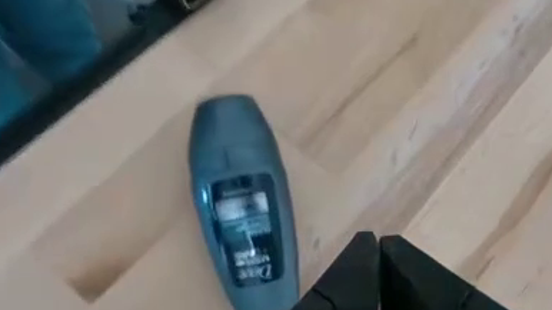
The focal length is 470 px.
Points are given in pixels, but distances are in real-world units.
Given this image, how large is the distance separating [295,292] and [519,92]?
18.7 cm

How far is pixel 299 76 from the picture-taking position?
284 mm

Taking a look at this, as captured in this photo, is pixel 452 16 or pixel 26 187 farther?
pixel 452 16

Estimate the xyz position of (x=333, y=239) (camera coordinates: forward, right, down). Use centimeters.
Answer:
(24.5, 3.1, 4.5)

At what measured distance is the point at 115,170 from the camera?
0.26 m

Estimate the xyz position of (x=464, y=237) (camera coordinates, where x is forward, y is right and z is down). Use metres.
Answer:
(0.243, 0.103, 0.046)

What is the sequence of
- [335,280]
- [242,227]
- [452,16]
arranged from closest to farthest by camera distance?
[335,280], [242,227], [452,16]

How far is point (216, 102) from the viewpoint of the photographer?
231 millimetres

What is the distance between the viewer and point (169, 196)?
0.843 ft

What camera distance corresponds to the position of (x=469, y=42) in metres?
0.29

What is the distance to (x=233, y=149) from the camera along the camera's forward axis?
0.22 meters

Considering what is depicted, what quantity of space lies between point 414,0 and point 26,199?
0.26 m

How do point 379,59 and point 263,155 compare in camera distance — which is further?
point 379,59

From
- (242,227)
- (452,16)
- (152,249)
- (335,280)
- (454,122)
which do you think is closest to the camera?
(335,280)

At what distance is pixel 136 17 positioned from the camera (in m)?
0.30

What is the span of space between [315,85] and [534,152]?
0.451ft

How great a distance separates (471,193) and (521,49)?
11.0 centimetres

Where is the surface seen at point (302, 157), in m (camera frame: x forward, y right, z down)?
(0.263, 0.016, 0.002)

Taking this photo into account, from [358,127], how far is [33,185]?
7.06 inches

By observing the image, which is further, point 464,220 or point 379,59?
point 379,59

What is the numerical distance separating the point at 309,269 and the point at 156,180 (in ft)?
0.31

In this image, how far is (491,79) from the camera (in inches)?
11.05

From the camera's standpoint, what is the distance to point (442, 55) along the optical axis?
0.29 m
